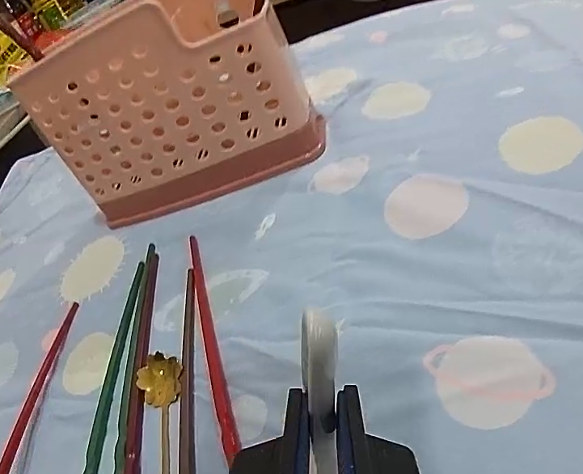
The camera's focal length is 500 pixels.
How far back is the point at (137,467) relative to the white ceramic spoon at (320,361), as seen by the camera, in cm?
The gap is 10.4 cm.
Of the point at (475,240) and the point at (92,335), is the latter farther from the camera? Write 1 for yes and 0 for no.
1
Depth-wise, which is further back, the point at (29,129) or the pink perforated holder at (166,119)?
Probably the point at (29,129).
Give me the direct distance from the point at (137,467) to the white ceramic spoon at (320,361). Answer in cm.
Roughly 15.4 cm in a straight line.
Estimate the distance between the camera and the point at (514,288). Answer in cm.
It's roughly 20.4 cm from the lens.
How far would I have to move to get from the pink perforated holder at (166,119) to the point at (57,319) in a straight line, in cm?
Approximately 15.9 cm.
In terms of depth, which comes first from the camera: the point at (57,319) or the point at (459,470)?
The nearer one is the point at (459,470).
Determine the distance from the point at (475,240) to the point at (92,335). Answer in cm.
Best guess: 23.5 cm.
